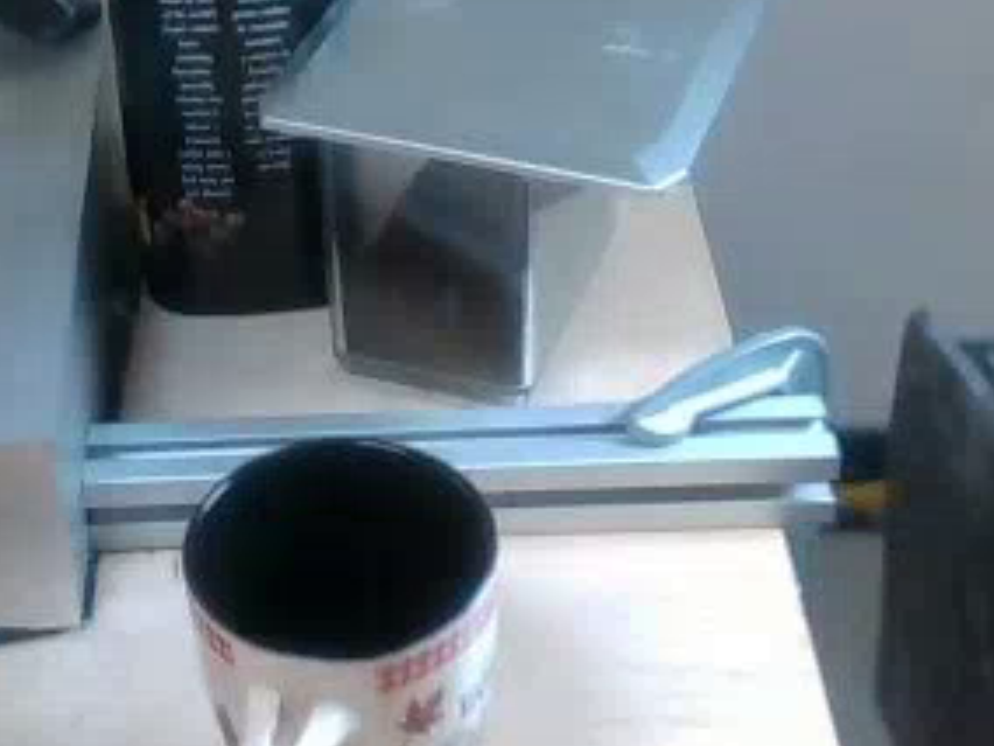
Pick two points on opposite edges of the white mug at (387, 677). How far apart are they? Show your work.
Real span ≈ 7.1 cm
Opposite edges: (204, 677), (488, 677)
Span in the image = 488 − 204 = 284 px
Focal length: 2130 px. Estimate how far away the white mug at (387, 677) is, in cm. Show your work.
Depth = focal length × real span / span in the image = 2130 × 7.1 / 284 = 53.2 cm
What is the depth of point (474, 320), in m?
0.727
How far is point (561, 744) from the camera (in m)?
0.612
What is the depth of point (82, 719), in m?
0.633
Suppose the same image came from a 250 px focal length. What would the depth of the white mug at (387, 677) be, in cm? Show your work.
Depth = focal length × real span / span in the image = 250 × 7.1 / 284 = 6.2 cm
